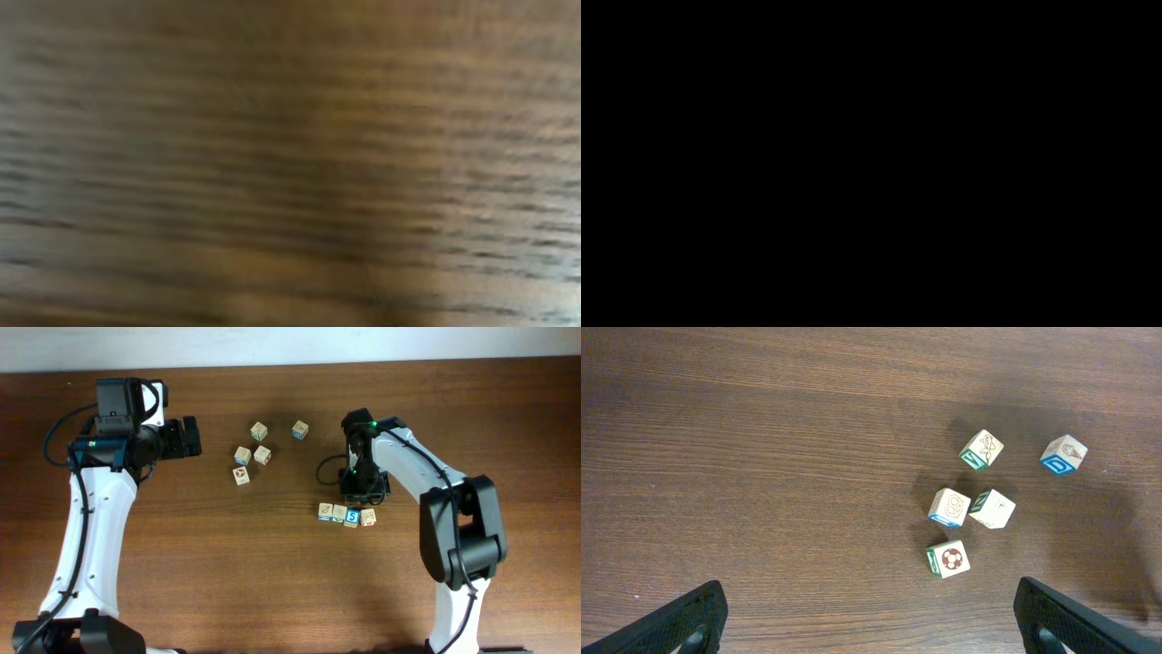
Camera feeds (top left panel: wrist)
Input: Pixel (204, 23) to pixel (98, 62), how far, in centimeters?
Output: 1.4 centimeters
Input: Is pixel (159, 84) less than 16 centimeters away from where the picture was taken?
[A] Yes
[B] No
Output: A
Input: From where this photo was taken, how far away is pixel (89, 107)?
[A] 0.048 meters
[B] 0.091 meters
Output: B
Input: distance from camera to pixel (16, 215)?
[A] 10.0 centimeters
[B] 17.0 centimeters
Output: A
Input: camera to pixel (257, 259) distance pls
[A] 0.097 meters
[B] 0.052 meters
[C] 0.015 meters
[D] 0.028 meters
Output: A
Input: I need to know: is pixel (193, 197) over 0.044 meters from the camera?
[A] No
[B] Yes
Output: B
